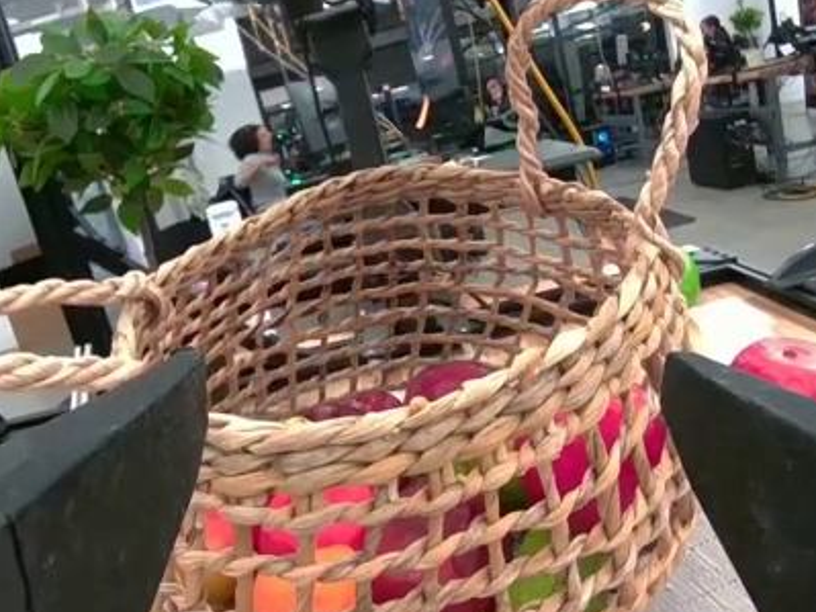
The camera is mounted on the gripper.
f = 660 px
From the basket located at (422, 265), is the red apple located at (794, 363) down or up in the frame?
Down
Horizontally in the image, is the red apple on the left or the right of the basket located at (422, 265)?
Right
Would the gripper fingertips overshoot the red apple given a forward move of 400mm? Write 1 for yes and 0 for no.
1
